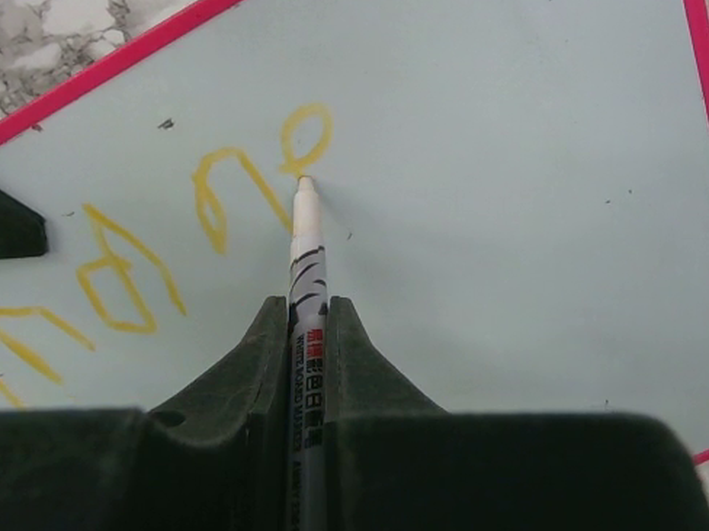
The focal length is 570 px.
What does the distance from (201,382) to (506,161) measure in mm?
128

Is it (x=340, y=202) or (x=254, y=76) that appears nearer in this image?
(x=254, y=76)

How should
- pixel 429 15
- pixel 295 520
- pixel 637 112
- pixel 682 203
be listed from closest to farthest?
pixel 295 520
pixel 429 15
pixel 637 112
pixel 682 203

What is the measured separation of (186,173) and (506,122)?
100 millimetres

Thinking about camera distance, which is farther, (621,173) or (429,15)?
(621,173)

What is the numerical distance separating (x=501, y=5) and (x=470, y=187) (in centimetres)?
5.6

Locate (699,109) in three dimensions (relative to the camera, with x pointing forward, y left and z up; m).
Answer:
(0.182, -0.111, 0.050)

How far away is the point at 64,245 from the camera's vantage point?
17.7cm

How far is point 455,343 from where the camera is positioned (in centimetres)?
21.8

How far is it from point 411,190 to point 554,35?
0.204ft

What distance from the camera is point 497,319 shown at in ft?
0.707

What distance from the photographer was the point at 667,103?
18.0 cm

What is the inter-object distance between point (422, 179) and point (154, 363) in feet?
0.376

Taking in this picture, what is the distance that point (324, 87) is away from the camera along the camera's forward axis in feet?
0.538

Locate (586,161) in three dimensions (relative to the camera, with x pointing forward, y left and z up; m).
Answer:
(0.187, -0.076, 0.034)

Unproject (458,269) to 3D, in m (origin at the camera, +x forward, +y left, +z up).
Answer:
(0.202, -0.036, -0.001)

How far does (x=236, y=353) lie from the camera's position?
10.8cm

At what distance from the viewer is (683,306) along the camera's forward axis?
225 mm

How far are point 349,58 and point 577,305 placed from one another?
126 millimetres

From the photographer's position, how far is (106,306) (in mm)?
190

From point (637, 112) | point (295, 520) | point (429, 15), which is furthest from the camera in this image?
point (637, 112)

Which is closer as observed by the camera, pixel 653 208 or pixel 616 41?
pixel 616 41

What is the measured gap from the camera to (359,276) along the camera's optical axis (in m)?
0.198
